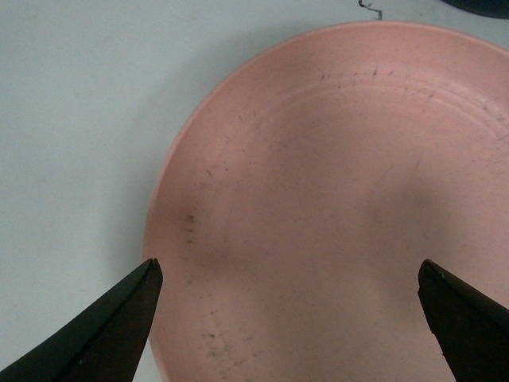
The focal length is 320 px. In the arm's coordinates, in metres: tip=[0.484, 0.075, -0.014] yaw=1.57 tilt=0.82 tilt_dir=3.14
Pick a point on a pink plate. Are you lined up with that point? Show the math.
Pink plate: pixel (334, 207)
Going straight down, the gripper lands at: (269, 272)
Gap right in the picture ~ 0.032 m
Gap up in the picture ~ 0.033 m
Picture right, in the arm's axes = (cos(yaw), sin(yaw)) = (cos(1.57), sin(1.57)) = (0.001, 1.000)
Picture up, in the arm's axes = (-sin(yaw), cos(yaw)) = (-1.000, 0.001)
Move = gap right * picture right + gap up * picture up = 0.032 * (0.001, 1.000) + 0.033 * (-1.000, 0.001) = (-0.033, 0.032) m
Target = tip + move = (0.484, 0.075) + (-0.033, 0.032) = (0.451, 0.107) m
Length of the move = sqrt((-0.033)**2 + 0.032**2) = 0.046 m
Lined up (within 0.02 m)? 0.046 >= 0.02, so no
